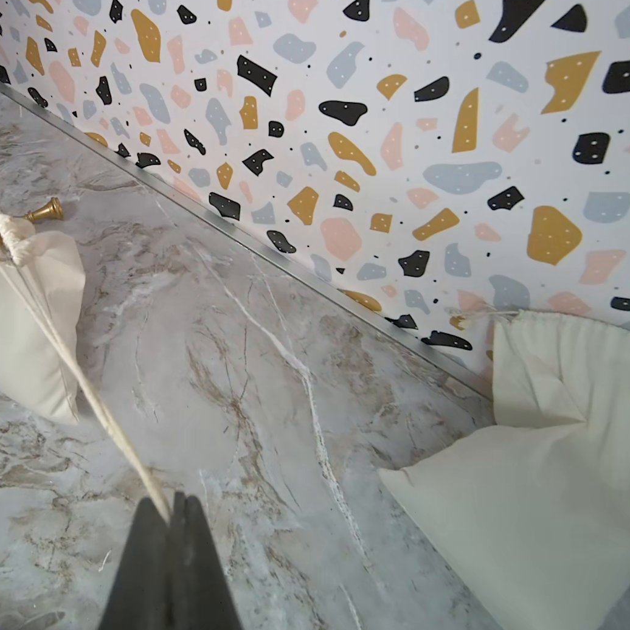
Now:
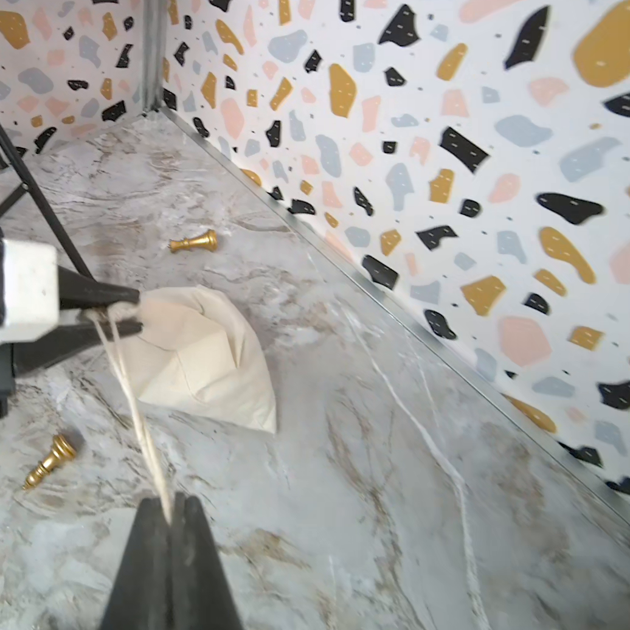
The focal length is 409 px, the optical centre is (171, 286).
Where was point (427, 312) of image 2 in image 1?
[269, 233]
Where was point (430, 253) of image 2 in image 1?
[257, 178]
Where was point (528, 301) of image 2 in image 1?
[336, 203]
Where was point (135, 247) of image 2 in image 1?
out of view
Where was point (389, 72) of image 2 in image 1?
[181, 10]
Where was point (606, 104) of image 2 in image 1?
[345, 12]
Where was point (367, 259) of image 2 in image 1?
[212, 197]
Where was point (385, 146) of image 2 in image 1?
[197, 84]
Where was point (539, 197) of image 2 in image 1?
[320, 107]
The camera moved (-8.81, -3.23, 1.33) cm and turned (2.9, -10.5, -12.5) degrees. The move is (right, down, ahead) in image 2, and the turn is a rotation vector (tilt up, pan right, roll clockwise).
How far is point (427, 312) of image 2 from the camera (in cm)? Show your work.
Same point in image 1: (269, 233)
Lens distortion: small
Corrected for the turn = (269, 233) rotated by (-2.9, 10.5, 12.5) degrees = (359, 283)
Parallax in x = 359 − 427 = -68 px
Pixels from centre = 359 − 171 = 188 px
Depth = (focal length × move right − pixels from centre × move ahead) / parallax = (409 × (-8.81) − 188 × 1.33) / (-68) = (-3603.29 − 250.04) / (-68) = -3853.33 / (-68) = 56.7 cm
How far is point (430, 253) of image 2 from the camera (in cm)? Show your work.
Same point in image 1: (257, 178)
Lens distortion: small, but non-square pixels can throw off triangulation
Estimated depth ≈ 52.3 cm
